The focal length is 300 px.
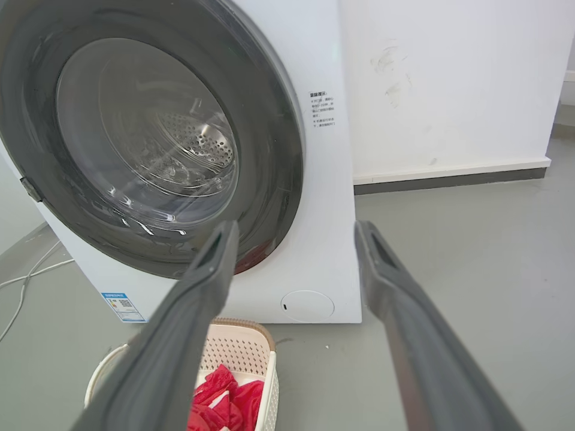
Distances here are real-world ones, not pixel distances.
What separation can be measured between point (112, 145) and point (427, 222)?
88.6cm

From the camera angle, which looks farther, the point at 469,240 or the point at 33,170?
the point at 469,240

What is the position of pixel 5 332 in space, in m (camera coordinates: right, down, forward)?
(-0.878, 0.364, 0.888)

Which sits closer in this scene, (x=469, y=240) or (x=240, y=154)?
(x=240, y=154)

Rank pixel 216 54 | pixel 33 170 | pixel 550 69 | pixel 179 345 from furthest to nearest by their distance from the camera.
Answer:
1. pixel 550 69
2. pixel 33 170
3. pixel 216 54
4. pixel 179 345

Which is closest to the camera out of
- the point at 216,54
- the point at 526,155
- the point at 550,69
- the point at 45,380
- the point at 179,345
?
the point at 179,345

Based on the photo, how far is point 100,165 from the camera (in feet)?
1.791

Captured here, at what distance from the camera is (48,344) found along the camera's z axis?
0.819 metres

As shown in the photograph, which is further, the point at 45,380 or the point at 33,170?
the point at 45,380

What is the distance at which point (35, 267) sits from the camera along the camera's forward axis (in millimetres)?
1165

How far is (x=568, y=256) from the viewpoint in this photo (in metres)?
0.730

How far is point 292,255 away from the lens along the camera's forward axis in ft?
1.841

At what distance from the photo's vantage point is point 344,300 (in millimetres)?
623

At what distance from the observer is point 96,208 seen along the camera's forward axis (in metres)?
0.534

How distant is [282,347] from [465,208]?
74.4 centimetres

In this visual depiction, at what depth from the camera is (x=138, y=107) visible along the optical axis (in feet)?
1.592

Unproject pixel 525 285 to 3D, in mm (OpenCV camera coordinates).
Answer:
(571, 168, 690)

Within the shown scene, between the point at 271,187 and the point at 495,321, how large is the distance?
59.3 cm

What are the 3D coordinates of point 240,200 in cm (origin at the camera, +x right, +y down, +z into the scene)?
(-7.4, -2.3, 45.9)

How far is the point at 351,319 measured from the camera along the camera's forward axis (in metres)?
0.660

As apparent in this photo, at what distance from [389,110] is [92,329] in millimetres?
1121

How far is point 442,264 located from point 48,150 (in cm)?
90.9

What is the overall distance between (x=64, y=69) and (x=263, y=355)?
23.06 inches
